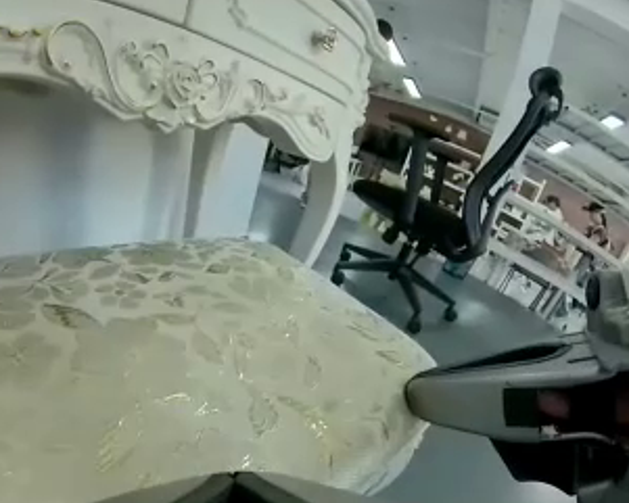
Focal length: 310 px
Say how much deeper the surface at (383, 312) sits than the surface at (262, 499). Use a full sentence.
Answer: Relative to the camera, the surface at (383, 312) is deeper than the surface at (262, 499) by 128.8 centimeters.
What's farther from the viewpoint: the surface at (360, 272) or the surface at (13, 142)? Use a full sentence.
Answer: When the surface at (360, 272) and the surface at (13, 142) are compared by camera distance, the farther is the surface at (360, 272).
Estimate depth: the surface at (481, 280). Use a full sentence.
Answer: Measured from the camera, the surface at (481, 280) is 281.5 centimeters away.
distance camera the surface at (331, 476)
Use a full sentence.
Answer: The z-distance from the camera to the surface at (331, 476) is 12.1 centimeters.
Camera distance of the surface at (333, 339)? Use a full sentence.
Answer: The distance between the lens and the surface at (333, 339) is 19.9 centimeters.
